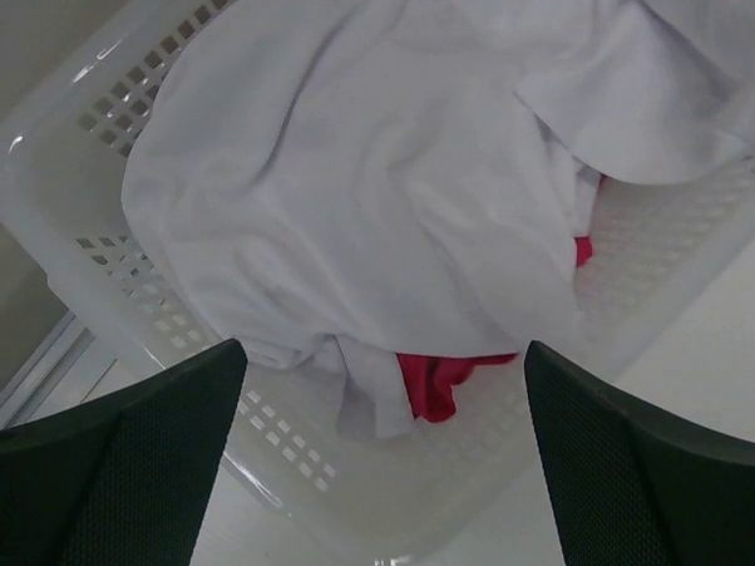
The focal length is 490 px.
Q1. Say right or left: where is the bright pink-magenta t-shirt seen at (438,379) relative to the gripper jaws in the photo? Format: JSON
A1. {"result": "right"}

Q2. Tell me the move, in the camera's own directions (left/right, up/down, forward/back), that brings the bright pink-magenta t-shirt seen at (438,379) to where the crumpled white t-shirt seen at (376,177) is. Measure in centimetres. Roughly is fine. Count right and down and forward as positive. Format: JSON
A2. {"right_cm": -3, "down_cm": -10, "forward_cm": -2}

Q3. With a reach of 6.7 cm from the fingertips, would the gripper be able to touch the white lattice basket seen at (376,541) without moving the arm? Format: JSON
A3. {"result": false}

